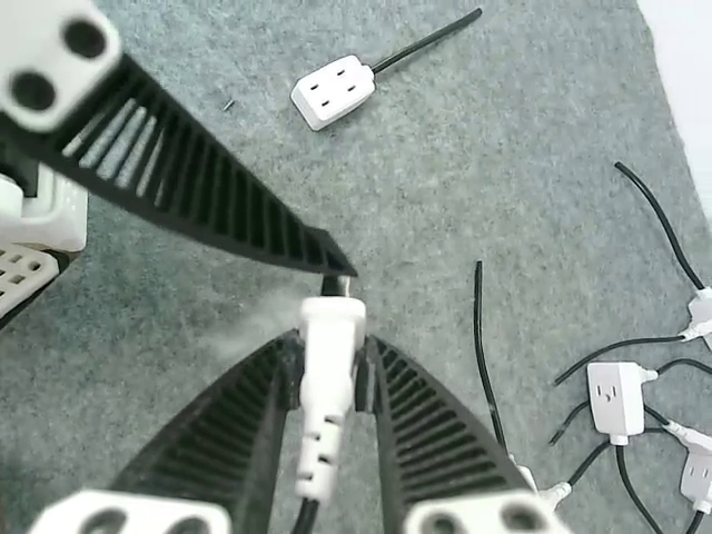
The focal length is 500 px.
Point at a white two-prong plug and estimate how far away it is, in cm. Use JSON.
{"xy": [330, 377], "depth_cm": 11.8}
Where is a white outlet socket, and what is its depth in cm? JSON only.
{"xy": [330, 90], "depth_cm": 32.3}
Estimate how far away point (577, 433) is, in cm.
36.6
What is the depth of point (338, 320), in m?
0.126
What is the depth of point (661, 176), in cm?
45.4
